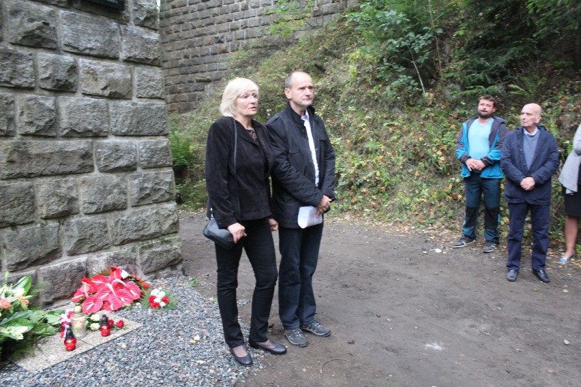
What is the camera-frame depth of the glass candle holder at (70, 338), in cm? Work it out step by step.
Edges: (69, 325), (67, 351)
Real size across the view ≈ 18.0 cm
Apparent size = √((69 − 67)² + (351 − 325)²) = 26 px
Focal length ≈ 440 px
Distance = focal length × real size ÷ apparent size = 440 × 18.0 ÷ 26 = 304.6 cm
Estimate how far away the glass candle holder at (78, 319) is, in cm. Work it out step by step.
Edges: (78, 303), (79, 338)
Real size across the view ≈ 25.8 cm
Apparent size = √((79 − 78)² + (338 − 303)²) = 35 px
Distance = focal length × real size ÷ apparent size = 440 × 25.8 ÷ 35 = 324.3 cm
